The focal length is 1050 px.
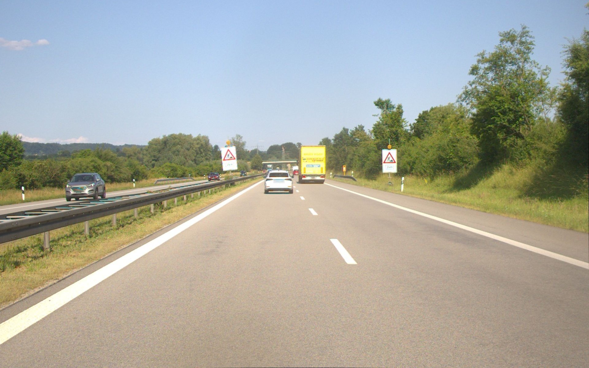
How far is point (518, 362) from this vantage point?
8.25 m

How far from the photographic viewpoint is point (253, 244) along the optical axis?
67.4ft

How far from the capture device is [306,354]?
8626 mm

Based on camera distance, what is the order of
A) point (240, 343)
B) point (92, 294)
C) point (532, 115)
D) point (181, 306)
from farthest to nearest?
point (532, 115), point (92, 294), point (181, 306), point (240, 343)

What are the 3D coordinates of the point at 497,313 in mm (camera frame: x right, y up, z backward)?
(2161, -1397, -11090)

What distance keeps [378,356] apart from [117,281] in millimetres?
6205

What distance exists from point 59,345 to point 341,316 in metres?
3.14

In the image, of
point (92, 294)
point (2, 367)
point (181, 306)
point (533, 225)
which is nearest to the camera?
point (2, 367)

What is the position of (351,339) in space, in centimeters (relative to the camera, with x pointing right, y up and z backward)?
(53, -142, -944)

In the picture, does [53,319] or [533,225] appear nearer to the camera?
[53,319]

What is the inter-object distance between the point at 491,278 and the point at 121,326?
20.5 feet

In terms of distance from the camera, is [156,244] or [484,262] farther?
[156,244]

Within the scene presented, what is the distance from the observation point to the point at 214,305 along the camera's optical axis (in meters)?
11.6

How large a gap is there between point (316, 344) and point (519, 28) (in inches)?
1951

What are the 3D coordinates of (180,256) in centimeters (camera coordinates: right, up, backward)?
(-191, -129, -1792)

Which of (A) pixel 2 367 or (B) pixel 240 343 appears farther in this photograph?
(B) pixel 240 343

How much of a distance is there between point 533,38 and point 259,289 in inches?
1835

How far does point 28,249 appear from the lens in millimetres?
19013

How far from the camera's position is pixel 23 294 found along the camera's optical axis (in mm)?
12323

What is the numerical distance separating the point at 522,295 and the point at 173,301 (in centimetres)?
415

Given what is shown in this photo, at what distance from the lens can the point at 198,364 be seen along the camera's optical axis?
815cm

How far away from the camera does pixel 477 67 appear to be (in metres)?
57.2

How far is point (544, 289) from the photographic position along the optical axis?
1336cm
